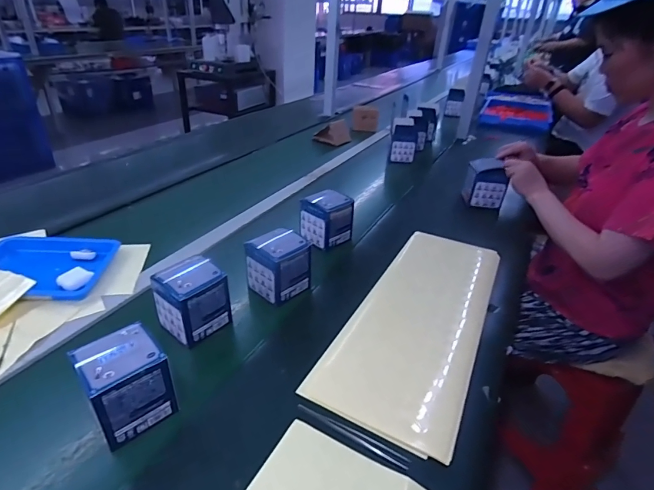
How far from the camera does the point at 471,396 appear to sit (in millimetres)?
500

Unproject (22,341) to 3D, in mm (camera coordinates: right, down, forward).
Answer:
(-440, 139, 532)

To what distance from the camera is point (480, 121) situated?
184.2cm

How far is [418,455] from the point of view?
43.7cm

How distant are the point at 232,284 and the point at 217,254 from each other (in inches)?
2.86

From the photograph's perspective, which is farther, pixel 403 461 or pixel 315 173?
pixel 315 173

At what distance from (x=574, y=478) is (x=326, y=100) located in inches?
62.52

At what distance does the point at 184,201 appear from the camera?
1.023 metres

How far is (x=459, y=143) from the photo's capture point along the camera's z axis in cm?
158.3

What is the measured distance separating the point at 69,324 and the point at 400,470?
1.680 ft

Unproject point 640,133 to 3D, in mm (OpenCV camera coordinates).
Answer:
(606, -219, 798)

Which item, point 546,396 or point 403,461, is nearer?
point 403,461

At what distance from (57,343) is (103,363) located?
19.8cm

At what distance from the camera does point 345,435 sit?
1.466 feet

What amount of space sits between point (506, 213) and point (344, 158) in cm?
51.9

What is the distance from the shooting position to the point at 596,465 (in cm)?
109.0

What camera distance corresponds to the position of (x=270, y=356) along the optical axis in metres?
0.600

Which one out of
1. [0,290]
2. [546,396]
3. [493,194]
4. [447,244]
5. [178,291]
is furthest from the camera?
[546,396]

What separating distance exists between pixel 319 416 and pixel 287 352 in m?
0.144

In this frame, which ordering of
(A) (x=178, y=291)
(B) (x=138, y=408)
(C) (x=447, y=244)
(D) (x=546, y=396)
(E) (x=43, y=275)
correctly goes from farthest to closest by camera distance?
(D) (x=546, y=396) → (C) (x=447, y=244) → (E) (x=43, y=275) → (A) (x=178, y=291) → (B) (x=138, y=408)

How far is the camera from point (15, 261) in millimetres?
671

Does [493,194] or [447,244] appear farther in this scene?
[493,194]

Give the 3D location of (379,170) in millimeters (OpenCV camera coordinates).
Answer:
(213, -310, 1633)
